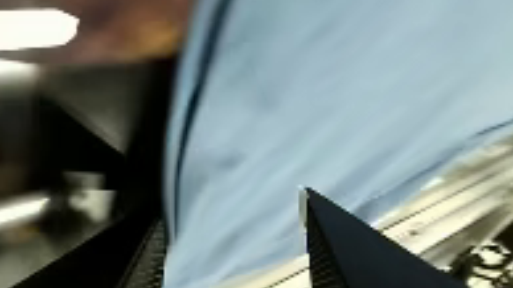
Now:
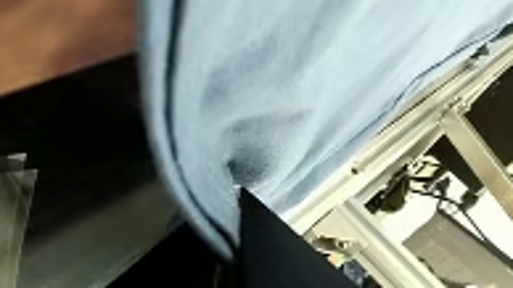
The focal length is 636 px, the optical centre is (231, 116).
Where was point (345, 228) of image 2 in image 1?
out of view
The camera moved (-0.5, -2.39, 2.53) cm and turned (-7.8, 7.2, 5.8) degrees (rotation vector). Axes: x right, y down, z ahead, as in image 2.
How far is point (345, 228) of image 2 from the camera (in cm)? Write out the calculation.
In image 1: out of view, so can't triangulate
Estimated depth ~ 39.4 cm
